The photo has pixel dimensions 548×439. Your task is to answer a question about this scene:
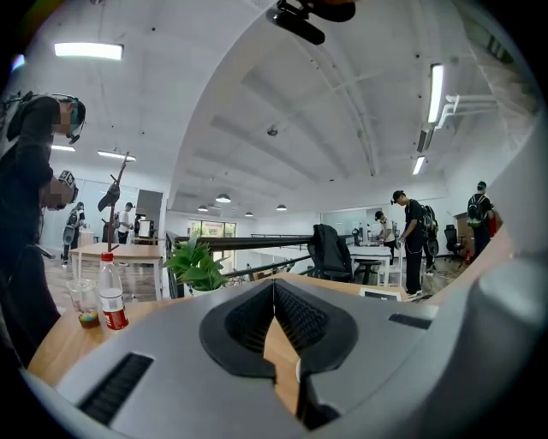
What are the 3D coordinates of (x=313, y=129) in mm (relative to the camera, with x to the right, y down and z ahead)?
(1037, -2300, 2917)

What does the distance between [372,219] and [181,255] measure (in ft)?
20.874

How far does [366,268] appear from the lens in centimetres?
116.7

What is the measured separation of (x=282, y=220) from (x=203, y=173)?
467.1cm

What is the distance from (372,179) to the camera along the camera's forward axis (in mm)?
4688

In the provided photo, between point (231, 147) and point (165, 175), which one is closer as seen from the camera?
point (231, 147)

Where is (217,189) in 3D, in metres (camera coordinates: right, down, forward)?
(-2.924, -1.465, 6.298)

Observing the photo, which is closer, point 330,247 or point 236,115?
point 330,247

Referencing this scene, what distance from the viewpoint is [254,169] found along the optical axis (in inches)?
202.44

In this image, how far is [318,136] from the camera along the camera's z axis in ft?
10.385

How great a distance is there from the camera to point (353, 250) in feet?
6.914

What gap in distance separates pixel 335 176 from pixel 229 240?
6030 mm

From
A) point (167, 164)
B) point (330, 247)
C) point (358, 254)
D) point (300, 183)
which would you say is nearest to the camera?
point (330, 247)

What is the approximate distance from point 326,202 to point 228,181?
189.76 inches

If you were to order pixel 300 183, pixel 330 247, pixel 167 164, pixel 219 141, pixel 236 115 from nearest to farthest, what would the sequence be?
pixel 330 247, pixel 236 115, pixel 219 141, pixel 167 164, pixel 300 183

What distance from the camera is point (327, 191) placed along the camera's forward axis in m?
6.015

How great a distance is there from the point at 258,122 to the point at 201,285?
3.518 m

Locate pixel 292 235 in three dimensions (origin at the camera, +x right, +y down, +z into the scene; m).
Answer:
(1.001, 0.921, 6.923)

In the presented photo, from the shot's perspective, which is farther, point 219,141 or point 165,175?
point 165,175

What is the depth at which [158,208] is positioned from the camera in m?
3.865

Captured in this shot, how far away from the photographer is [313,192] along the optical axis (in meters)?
6.447

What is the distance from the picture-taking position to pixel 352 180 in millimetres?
5265

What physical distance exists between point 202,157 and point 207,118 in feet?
11.690
